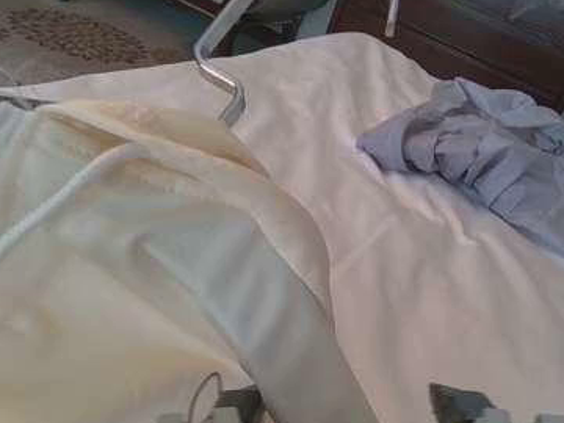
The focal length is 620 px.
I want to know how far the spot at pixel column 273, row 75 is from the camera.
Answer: 105.3 cm
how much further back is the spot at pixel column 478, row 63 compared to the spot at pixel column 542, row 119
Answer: 178.1 cm
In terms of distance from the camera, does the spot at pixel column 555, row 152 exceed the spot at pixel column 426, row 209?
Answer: yes
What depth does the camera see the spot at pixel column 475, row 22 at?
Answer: 268.7 cm
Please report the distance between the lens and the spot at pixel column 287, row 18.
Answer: 332.3 cm
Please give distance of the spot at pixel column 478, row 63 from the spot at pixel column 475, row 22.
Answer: 17.2 cm
